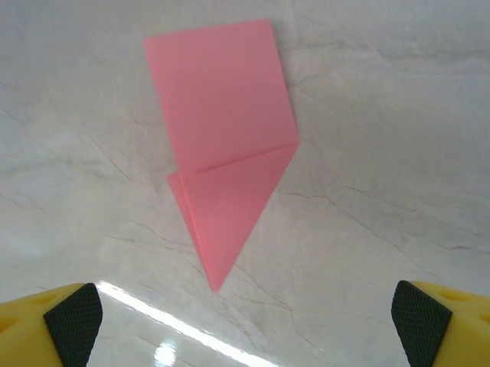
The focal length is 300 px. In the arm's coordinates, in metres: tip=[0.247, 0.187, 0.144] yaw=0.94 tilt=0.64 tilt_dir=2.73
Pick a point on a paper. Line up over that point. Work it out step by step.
Paper: at (218, 78)
Going straight down, the gripper lands at: (275, 260)
Gap right in the picture ≈ -0.036 m
Gap up in the picture ≈ 0.136 m
Picture right, in the arm's axes = (cos(yaw), sin(yaw)) = (cos(0.94), sin(0.94)) = (0.590, 0.808)
Picture up, in the arm's axes = (-sin(yaw), cos(yaw)) = (-0.808, 0.590)
Move = gap right × picture right + gap up × picture up = -0.036 × (0.590, 0.808) + 0.136 × (-0.808, 0.590) = (-0.131, 0.051) m
New position = tip + move = (0.247, 0.187) + (-0.131, 0.051) = (0.116, 0.238) m
Length of the move = √((-0.131)² + 0.051²) = 0.141 m
Already lined up (within 0.02 m)? 0.141 ≥ 0.02, so no
